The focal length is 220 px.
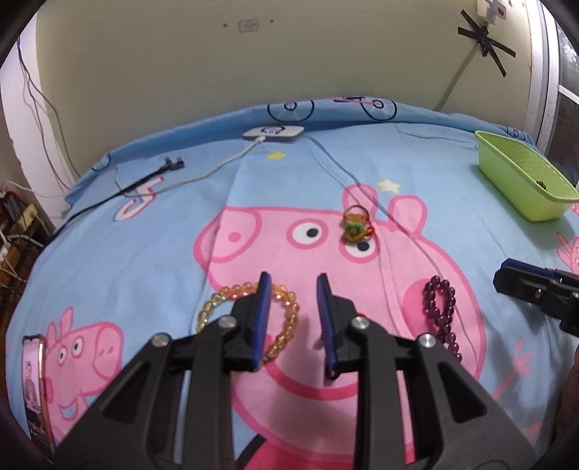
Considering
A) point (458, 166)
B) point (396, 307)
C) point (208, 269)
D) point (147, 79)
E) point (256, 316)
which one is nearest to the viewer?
point (256, 316)

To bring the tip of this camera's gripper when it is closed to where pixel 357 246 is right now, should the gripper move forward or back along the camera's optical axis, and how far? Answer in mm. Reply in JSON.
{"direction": "forward", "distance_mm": 36}

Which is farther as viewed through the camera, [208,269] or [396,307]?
[208,269]

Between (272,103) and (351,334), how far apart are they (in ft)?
1.265

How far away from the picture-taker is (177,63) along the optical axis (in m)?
0.273

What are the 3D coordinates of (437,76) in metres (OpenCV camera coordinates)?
(0.291, -0.307, 0.295)

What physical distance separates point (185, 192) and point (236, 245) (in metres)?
0.129

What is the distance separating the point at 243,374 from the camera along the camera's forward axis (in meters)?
0.107

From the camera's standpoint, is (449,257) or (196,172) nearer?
(449,257)

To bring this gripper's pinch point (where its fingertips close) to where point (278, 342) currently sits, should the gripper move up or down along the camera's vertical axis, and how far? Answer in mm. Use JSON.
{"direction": "down", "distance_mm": 32}

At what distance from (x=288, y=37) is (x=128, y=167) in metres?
0.381

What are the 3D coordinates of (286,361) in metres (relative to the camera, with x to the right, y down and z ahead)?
(-0.003, 0.075, 0.111)

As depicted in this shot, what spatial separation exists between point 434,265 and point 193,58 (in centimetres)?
44.6

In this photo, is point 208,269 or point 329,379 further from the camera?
point 208,269

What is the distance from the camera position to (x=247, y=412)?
89 mm

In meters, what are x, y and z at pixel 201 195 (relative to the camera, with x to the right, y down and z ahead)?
(-0.105, -0.039, 0.241)

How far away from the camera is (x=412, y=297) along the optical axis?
5.10 inches

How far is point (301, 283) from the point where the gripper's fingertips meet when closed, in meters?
0.020

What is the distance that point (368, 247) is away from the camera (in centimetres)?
16.5

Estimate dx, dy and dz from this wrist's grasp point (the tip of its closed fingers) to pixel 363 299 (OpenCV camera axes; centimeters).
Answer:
(4.6, 1.1, 0.4)

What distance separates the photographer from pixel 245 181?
0.815 feet

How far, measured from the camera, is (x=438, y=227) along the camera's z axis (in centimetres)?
17.0

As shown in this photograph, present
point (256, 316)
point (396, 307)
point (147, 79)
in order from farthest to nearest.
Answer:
point (147, 79) > point (396, 307) > point (256, 316)

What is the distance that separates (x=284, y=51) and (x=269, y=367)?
414 mm

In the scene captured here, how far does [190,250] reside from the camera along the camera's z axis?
0.180 m

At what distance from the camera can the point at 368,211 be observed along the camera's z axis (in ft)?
0.633

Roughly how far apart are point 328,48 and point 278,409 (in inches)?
17.71
